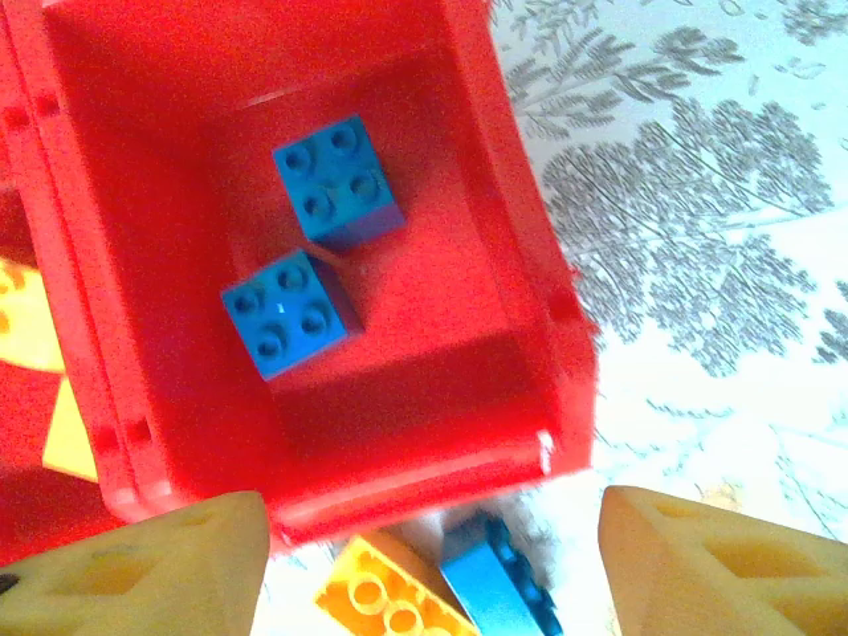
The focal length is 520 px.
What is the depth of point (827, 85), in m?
0.197
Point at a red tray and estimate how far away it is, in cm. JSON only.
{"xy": [149, 111], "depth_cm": 17.1}
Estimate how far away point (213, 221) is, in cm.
19.8
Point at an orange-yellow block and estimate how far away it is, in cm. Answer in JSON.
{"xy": [384, 590], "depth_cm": 18.5}
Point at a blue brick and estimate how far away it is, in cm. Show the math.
Position in the image: (337, 186)
Opposite edges: (293, 207), (381, 169)
Size in the image = √((381 - 293)² + (207 - 169)²) = 96 px
Actual size ≈ 3.1 cm
Depth = focal length · actual size / size in the image = 520 · 3.1 / 96 = 16.8 cm
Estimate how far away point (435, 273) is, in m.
0.203
